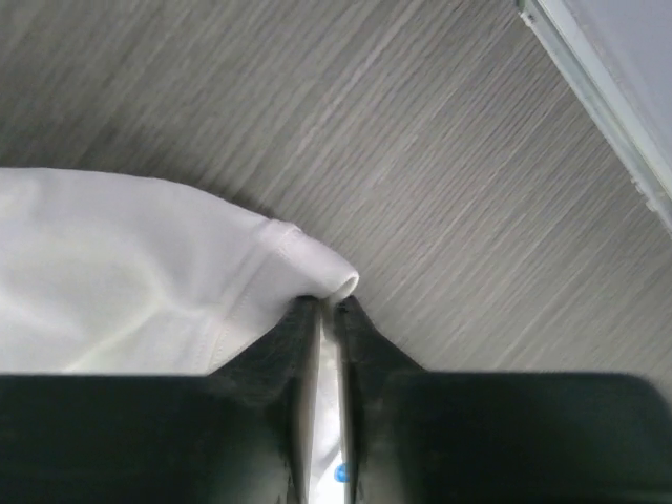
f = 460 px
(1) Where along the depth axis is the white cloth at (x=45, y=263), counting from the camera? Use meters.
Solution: About 0.132 meters
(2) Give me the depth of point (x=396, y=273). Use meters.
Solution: About 0.183 meters
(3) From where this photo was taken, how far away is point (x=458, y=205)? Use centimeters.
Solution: About 18.1 centimeters
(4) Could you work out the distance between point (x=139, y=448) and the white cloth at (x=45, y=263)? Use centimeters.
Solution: About 12.4 centimeters
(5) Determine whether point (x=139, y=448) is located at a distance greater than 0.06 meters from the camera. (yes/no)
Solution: No
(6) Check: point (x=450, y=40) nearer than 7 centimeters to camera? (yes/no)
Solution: No
